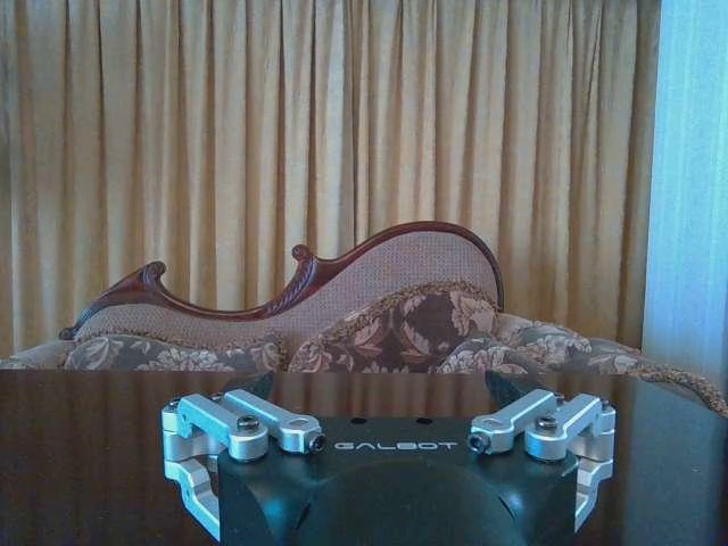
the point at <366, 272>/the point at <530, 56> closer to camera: The point at <366, 272>
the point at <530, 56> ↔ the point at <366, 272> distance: 1.53 m
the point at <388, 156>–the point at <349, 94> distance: 0.36 m
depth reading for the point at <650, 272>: 1.95 m
